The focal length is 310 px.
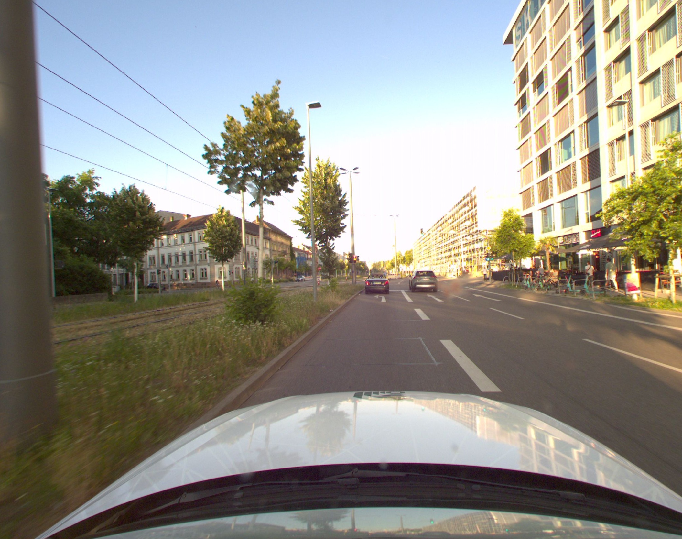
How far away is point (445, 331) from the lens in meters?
7.71

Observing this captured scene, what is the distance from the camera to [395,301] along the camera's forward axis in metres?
16.1

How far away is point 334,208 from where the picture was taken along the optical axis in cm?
1709

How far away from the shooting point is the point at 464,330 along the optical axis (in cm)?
770

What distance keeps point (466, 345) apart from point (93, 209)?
62.3 metres

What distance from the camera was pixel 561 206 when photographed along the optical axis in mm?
31801

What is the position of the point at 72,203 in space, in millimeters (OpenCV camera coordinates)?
(-39252, -9603, 51266)

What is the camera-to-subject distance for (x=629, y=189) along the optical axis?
1141cm

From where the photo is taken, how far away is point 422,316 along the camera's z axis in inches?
407

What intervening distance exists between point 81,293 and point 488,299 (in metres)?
33.0

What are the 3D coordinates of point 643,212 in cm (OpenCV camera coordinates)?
(1176, -219, 1096)

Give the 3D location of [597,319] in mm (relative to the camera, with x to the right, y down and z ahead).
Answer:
(7717, 1476, 8629)

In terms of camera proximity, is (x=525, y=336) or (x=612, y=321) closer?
(x=525, y=336)

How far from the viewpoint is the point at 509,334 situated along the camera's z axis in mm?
7051

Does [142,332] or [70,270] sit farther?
[70,270]

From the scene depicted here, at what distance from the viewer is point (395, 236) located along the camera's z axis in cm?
6098

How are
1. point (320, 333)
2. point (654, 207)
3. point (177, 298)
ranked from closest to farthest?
point (320, 333) → point (654, 207) → point (177, 298)

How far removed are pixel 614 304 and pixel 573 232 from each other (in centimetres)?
2136

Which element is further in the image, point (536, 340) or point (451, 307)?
point (451, 307)

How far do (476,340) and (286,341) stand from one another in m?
4.02

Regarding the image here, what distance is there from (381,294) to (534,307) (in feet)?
34.9

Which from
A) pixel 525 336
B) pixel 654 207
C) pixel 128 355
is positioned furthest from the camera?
pixel 654 207

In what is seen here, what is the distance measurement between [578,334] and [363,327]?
530 centimetres
